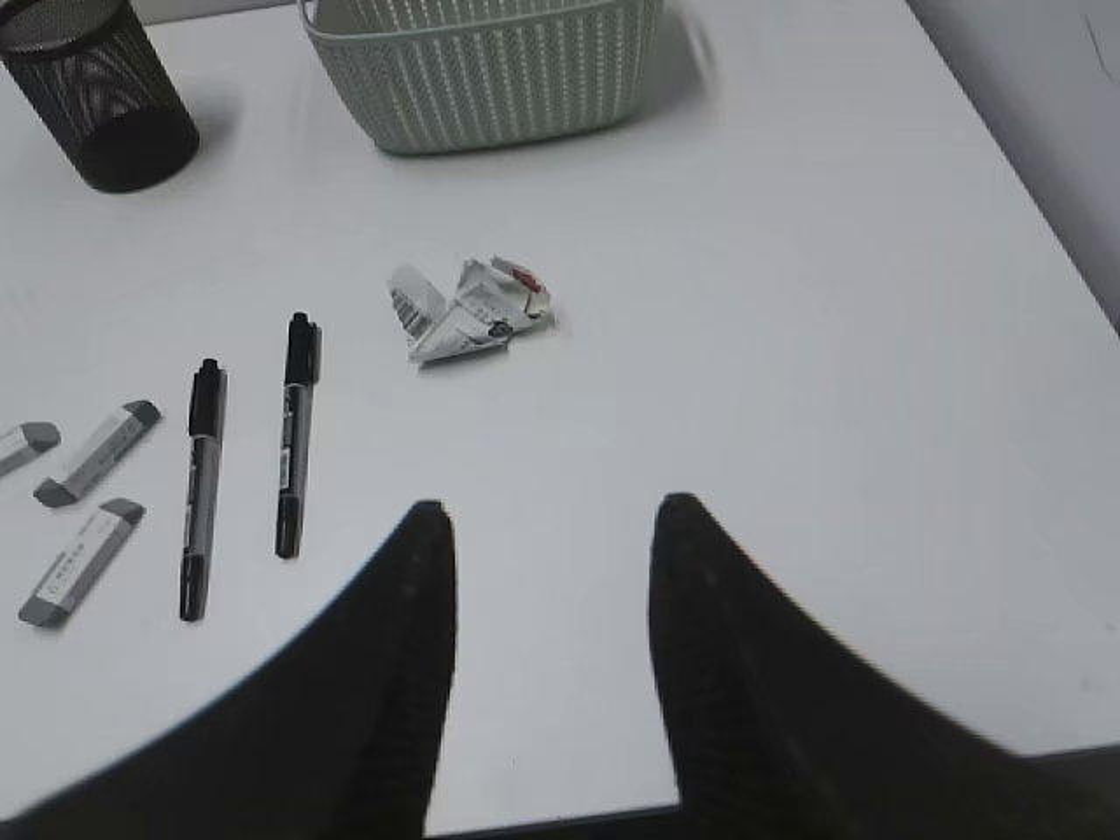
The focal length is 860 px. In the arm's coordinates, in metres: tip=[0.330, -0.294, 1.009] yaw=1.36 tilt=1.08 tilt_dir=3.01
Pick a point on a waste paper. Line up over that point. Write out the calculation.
Waste paper: pixel (464, 310)
Spot straight below the gripper: below the picture
Error right in the picture ≈ -0.071 m
Error up in the picture ≈ 0.240 m
Picture right, in the arm's axes = (cos(yaw), sin(yaw)) = (cos(1.36), sin(1.36)) = (0.209, 0.978)
Picture up, in the arm's axes = (-sin(yaw), cos(yaw)) = (-0.978, 0.209)
Move = error right × picture right + error up × picture up = -0.071 × (0.209, 0.978) + 0.240 × (-0.978, 0.209) = (-0.250, -0.019) m
Target = tip + move = (0.330, -0.294) + (-0.250, -0.019) = (0.080, -0.313) m
Distance to move = √((-0.250)² + (-0.019)²) = 0.251 m
Lined up to begin with (within 0.02 m)? 0.251 ≥ 0.02, so no
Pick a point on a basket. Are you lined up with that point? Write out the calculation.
Basket: pixel (482, 67)
Spot straight below the gripper: below the picture
Error right in the picture ≈ -0.056 m
Error up in the picture ≈ 0.372 m
Picture right, in the arm's axes = (cos(yaw), sin(yaw)) = (cos(1.36), sin(1.36)) = (0.209, 0.978)
Picture up, in the arm's axes = (-sin(yaw), cos(yaw)) = (-0.978, 0.209)
Move = error right × picture right + error up × picture up = -0.056 × (0.209, 0.978) + 0.372 × (-0.978, 0.209) = (-0.376, 0.023) m
Target = tip + move = (0.330, -0.294) + (-0.376, 0.023) = (-0.046, -0.271) m
Distance to move = √((-0.376)² + 0.023²) = 0.377 m
Lined up (within 0.02 m)? 0.377 ≥ 0.02, so no
